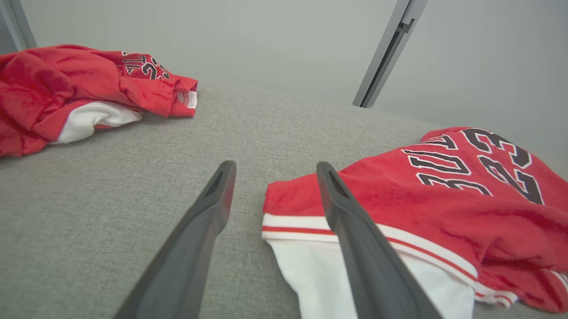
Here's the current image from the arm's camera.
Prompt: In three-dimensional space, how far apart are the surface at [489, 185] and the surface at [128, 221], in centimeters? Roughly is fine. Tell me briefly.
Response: The surface at [489, 185] and the surface at [128, 221] sit about 31 centimeters from each other.

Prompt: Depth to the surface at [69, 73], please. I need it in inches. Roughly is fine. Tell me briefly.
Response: From the lens, the surface at [69, 73] is about 7 inches away.

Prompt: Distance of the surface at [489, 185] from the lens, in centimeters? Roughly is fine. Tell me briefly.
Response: Seen from the camera, the surface at [489, 185] lies at a depth of 20 centimeters.

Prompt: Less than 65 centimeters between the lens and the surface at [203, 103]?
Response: yes

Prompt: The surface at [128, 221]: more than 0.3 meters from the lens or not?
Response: no

